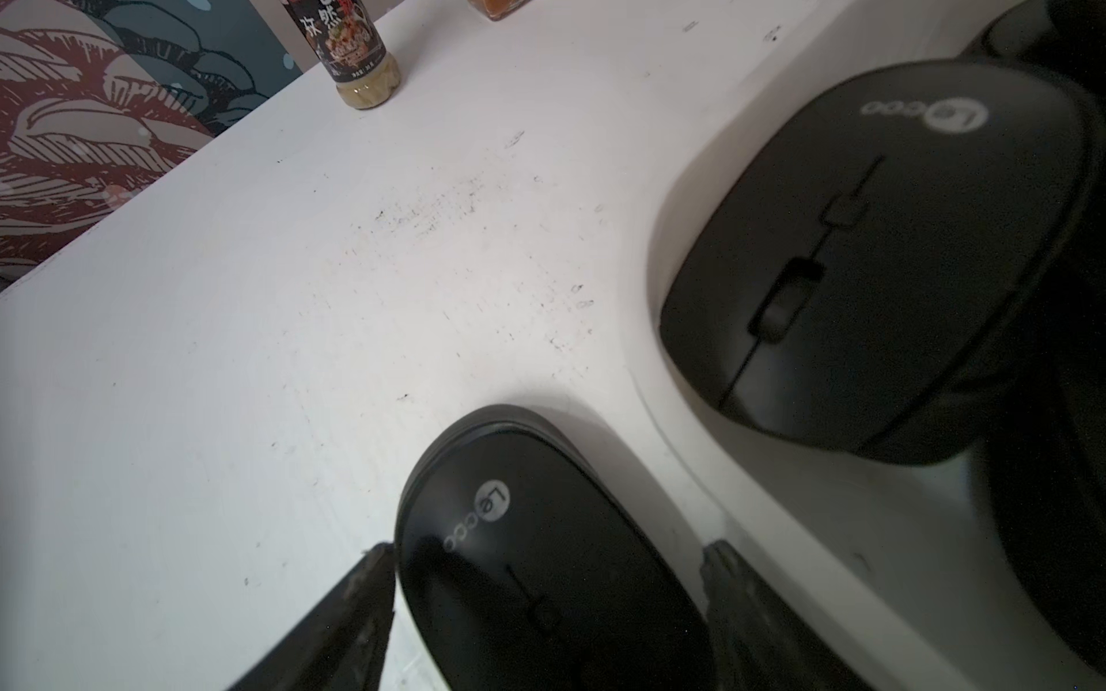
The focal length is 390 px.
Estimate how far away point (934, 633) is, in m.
0.091
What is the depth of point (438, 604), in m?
0.094
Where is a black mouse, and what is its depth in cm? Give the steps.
Position in the image: (538, 569)
Edges: (432, 657), (637, 527)
Size in pixels = √((637 - 432)² + (657 - 527)²) = 243 px
Physical size ≈ 5.7 cm
Depth = focal length × physical size / size in pixels = 390 × 5.7 / 243 = 9.1 cm
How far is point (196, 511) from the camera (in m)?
0.153
